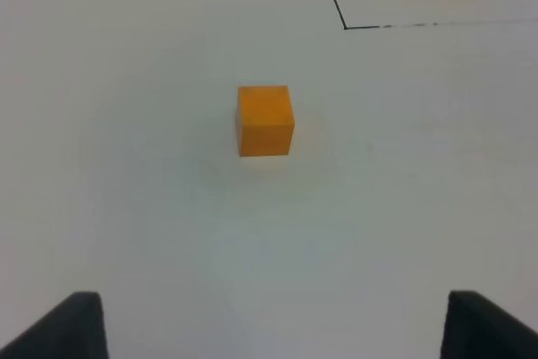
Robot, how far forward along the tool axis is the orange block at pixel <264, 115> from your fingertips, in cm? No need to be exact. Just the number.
28

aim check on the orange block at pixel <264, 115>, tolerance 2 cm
nope

